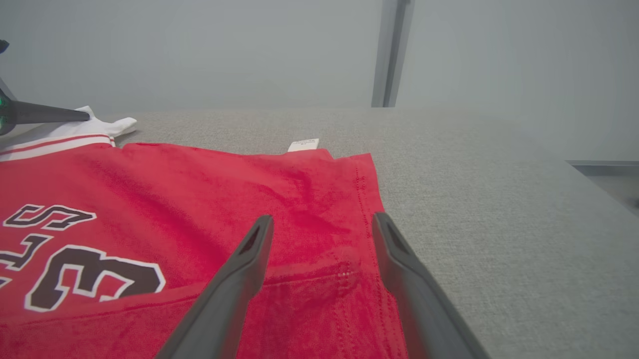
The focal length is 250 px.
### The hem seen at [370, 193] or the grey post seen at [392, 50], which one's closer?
hem

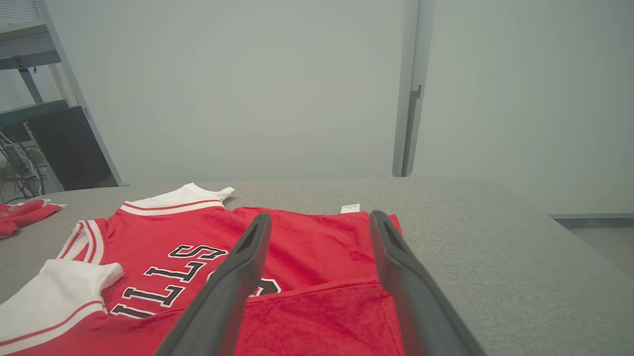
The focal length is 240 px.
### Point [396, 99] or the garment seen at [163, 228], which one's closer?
garment seen at [163, 228]

